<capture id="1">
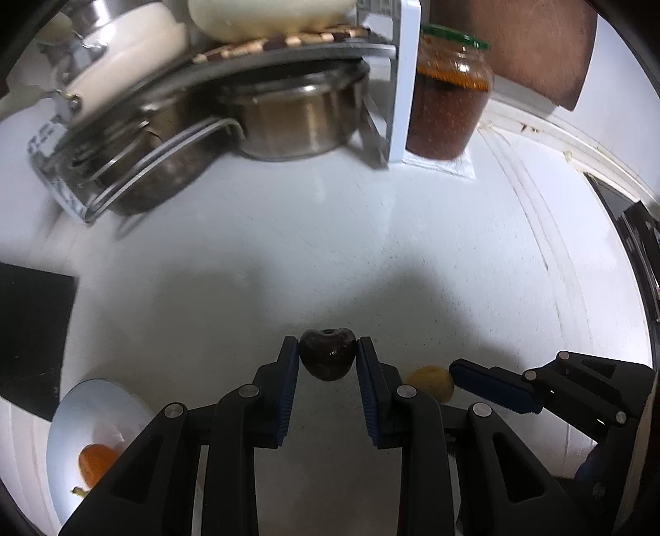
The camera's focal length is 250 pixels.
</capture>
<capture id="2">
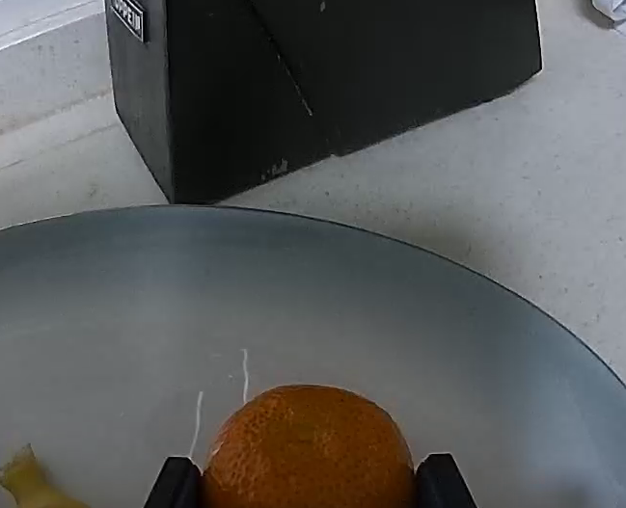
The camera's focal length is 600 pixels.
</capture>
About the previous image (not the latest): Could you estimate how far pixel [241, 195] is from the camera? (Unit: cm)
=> 22.4 cm
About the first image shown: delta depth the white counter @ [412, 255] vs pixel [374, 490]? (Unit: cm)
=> 7.3 cm
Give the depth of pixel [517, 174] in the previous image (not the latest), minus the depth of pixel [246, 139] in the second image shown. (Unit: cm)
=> 3.1 cm
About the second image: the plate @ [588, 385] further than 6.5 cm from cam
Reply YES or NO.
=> YES
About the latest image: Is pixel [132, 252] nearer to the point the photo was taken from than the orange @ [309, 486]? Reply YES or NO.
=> NO
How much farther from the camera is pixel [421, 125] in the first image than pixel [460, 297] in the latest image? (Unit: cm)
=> 4.6 cm
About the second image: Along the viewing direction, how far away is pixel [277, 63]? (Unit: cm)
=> 18.2 cm
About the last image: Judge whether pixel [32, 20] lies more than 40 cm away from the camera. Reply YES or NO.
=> NO
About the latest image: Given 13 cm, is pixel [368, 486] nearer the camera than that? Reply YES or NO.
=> YES
